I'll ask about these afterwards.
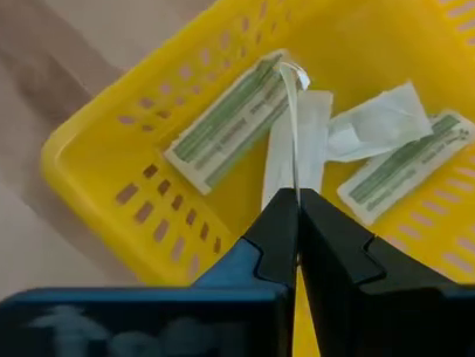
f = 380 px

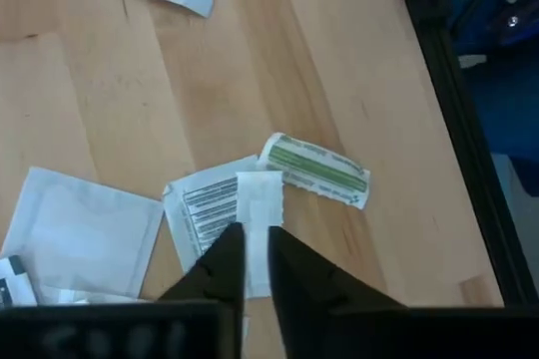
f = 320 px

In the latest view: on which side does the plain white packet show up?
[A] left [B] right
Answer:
[A]
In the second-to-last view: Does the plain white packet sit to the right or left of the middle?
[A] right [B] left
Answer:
[A]
